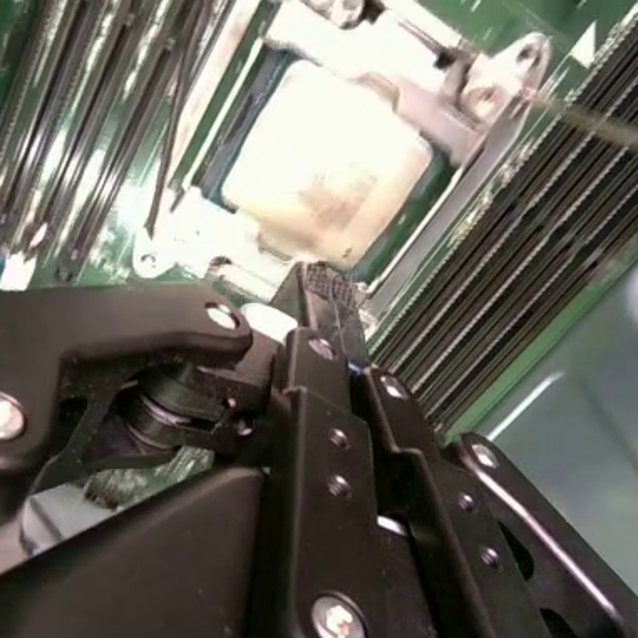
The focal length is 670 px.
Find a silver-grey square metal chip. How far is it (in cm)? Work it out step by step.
Location: (332, 159)
Edges: (256, 121), (395, 212)
Span in the image = sqrt((395 - 256)**2 + (212 - 121)**2) = 166 px
Real span ~ 4.2 cm
Distance from the camera = focal length * real span / span in the image = 670 * 4.2 / 166 = 17.0 cm
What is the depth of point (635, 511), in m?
0.15
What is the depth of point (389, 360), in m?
0.20
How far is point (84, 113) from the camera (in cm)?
16.3
